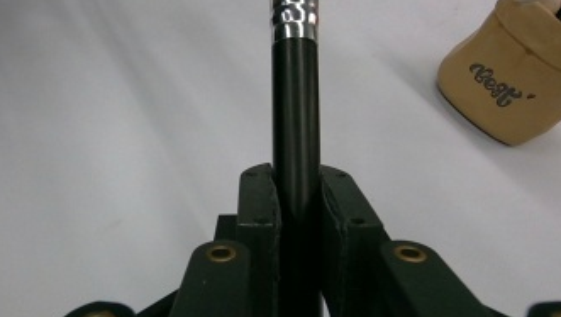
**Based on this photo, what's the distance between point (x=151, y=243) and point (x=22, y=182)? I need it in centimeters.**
7.2 cm.

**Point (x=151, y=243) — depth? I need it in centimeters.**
16.7 cm.

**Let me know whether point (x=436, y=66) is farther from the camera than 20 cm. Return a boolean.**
True

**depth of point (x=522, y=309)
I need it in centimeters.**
18.2 cm.

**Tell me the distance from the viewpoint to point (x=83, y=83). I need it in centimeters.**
21.5 cm.

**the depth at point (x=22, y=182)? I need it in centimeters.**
17.2 cm.

